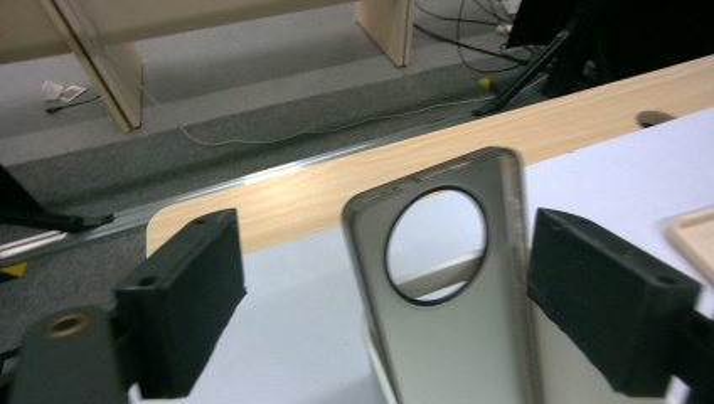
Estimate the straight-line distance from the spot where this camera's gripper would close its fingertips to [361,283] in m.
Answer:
0.038

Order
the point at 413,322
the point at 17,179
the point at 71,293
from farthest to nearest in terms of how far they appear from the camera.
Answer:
the point at 17,179 > the point at 71,293 > the point at 413,322

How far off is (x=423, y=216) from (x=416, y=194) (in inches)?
6.60

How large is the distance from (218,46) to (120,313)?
2137 mm

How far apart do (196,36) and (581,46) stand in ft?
6.058

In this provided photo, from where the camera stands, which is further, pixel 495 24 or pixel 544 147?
pixel 495 24

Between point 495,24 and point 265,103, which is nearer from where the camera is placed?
point 265,103

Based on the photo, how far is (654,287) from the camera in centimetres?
6.0

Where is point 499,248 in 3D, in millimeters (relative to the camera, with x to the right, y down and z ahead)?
(64, 20, 163)

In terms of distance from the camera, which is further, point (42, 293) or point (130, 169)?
point (130, 169)

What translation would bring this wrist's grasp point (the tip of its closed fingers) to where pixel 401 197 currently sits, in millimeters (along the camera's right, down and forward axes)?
(8, -9, 27)

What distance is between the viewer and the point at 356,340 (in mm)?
242

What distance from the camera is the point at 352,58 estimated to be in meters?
1.777

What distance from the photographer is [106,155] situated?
1395 millimetres

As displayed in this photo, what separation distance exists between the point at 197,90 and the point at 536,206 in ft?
5.525

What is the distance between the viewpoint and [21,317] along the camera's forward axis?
1.012 m

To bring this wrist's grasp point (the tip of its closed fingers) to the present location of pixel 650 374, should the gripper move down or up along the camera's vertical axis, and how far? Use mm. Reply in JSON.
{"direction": "down", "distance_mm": 23}

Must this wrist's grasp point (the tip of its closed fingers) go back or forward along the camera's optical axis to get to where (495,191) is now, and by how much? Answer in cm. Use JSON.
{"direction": "forward", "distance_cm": 4.1}

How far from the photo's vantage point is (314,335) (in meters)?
0.245

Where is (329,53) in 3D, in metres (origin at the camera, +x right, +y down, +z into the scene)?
(-0.137, -0.745, 1.817)

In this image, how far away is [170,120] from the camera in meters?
1.519

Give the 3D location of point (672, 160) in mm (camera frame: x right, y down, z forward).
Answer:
(299, -39, 343)

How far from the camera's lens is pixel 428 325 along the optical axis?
16.1cm

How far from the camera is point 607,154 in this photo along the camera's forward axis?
13.84 inches

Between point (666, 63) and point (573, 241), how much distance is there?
140.0 cm

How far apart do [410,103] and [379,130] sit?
0.214 metres

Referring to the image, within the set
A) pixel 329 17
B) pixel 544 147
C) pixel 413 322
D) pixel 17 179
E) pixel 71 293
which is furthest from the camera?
pixel 329 17
